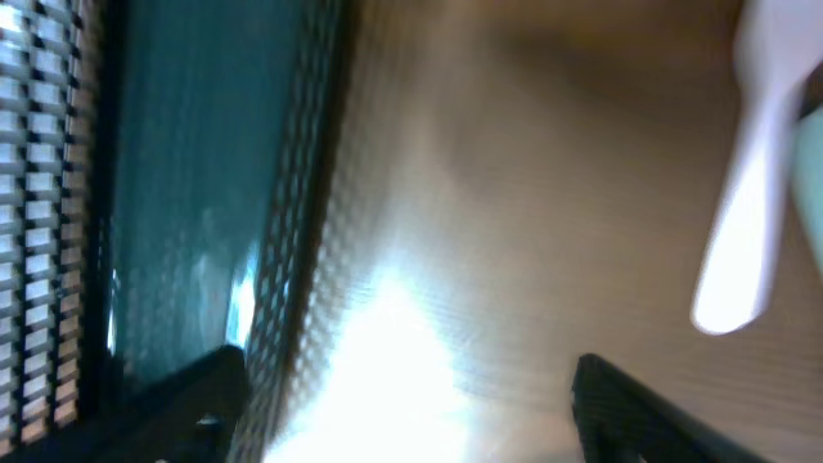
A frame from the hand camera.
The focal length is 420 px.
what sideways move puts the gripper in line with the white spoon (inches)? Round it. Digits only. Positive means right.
+6

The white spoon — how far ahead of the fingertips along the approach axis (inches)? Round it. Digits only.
4

